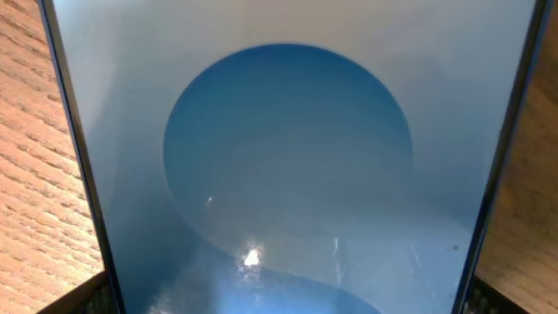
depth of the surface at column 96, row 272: 9.7cm
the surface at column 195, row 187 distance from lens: 7.5cm
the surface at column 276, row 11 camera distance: 6.2cm
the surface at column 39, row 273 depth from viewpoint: 9.8cm
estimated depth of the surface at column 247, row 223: 7.7cm
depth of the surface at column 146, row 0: 6.2cm
